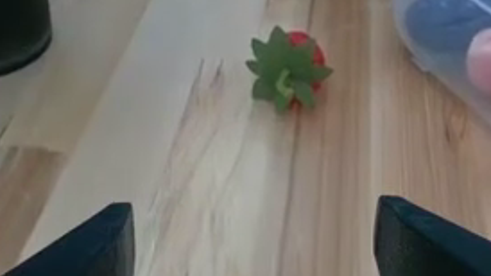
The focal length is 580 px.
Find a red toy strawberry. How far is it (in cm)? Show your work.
Position in the image: (289, 67)
Opposite edges: (254, 74), (325, 61)
Apparent span = √((325 - 254)² + (74 - 61)²) = 72 px
Actual span ≈ 3.3 cm
Depth = focal length · actual span / apparent span = 580 · 3.3 / 72 = 26.6 cm
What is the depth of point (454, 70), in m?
0.264
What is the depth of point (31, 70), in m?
0.311
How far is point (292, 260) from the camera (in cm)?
21.6
